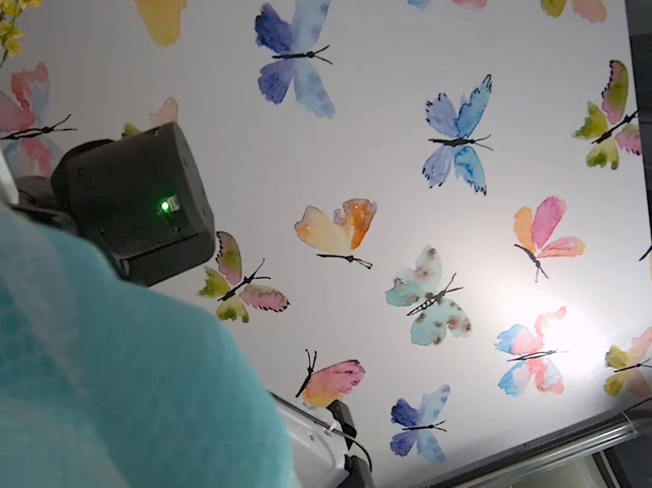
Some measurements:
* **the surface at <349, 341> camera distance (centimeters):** 76.6
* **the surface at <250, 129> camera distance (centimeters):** 67.4
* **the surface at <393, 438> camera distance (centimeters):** 82.1
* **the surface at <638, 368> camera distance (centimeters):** 86.1
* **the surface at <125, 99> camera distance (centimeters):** 64.0
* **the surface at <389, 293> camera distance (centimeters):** 75.9
